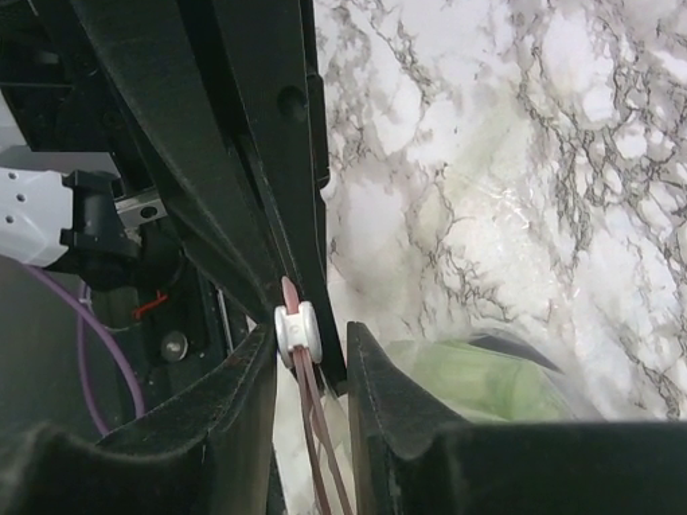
Say the depth of the spot at (555, 261).
The spot at (555, 261) sits about 41.5 cm away.
does the camera sit more than 84 cm from the spot at (629, 287)
No
Let me know the depth of the spot at (586, 269).
The depth is 40.5 cm.
